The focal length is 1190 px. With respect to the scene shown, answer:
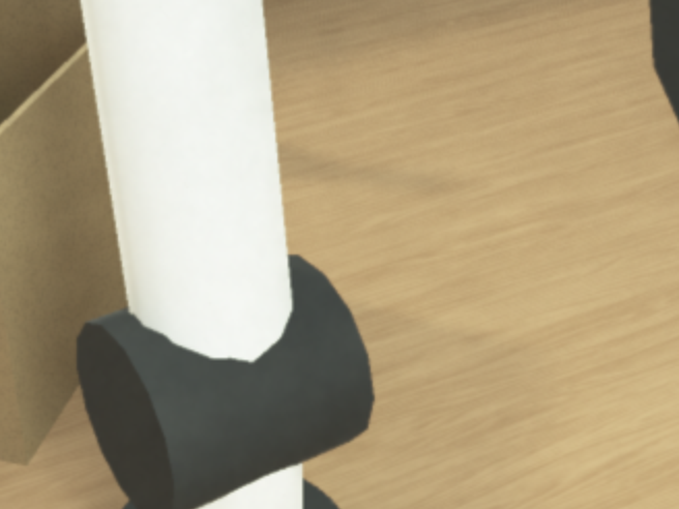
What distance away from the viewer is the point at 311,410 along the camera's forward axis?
56.0cm

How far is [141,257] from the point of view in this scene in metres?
0.524

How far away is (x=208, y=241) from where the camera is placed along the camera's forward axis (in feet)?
1.682

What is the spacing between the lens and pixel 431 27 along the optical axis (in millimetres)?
1380

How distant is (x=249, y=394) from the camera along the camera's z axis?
0.540m

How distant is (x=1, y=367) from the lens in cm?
69.7

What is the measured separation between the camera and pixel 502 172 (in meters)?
1.077
